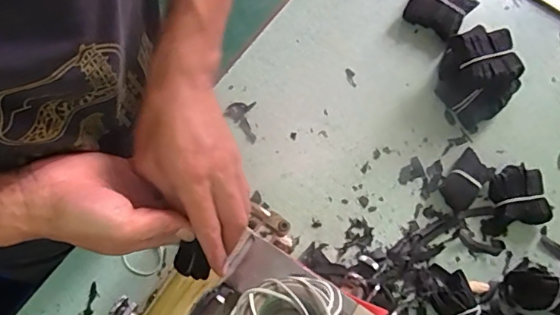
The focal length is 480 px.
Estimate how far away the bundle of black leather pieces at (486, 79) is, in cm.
61.8
